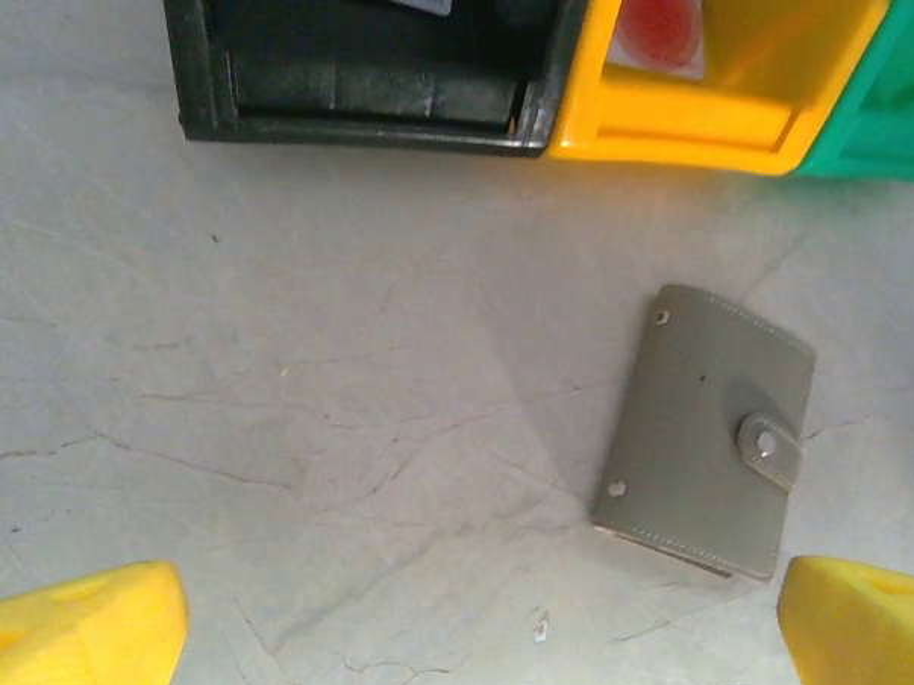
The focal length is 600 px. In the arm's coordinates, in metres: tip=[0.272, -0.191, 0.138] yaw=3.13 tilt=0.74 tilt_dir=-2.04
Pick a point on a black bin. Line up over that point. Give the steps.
Black bin: at (364, 85)
Where the gripper would land: (348, 534)
Error right in the image: about -0.008 m, after correcting for the viewing angle (in raw pixels, the point is right of the landing spot)
Error up in the image: about 0.138 m
Image right, in the arm's axes = (cos(yaw), sin(yaw)) = (cos(3.13), sin(3.13)) = (-1.000, 0.012)
Image up, in the arm's axes = (-sin(yaw), cos(yaw)) = (-0.012, -1.000)
Move = error right * image right + error up * image up = -0.008 * (-1.000, 0.012) + 0.138 * (-0.012, -1.000) = (0.006, -0.138) m
Target = tip + move = (0.272, -0.191) + (0.006, -0.138) = (0.278, -0.329) m
Length of the move = sqrt(0.006^2 + (-0.138)^2) = 0.138 m
Lined up to begin with (within 0.02 m)? 0.138 >= 0.02, so no
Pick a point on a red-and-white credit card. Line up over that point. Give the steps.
Red-and-white credit card: at (661, 29)
Where the gripper would land: (348, 534)
Error right in the image: about 0.131 m
Error up in the image: about 0.221 m
Image right, in the arm's axes = (cos(yaw), sin(yaw)) = (cos(3.13), sin(3.13)) = (-1.000, 0.012)
Image up, in the arm's axes = (-sin(yaw), cos(yaw)) = (-0.012, -1.000)
Move = error right * image right + error up * image up = 0.131 * (-1.000, 0.012) + 0.221 * (-0.012, -1.000) = (-0.134, -0.219) m
Target = tip + move = (0.272, -0.191) + (-0.134, -0.219) = (0.138, -0.410) m
Length of the move = sqrt((-0.134)^2 + (-0.219)^2) = 0.257 m
Lined up to begin with (within 0.02 m)? 0.257 >= 0.02, so no
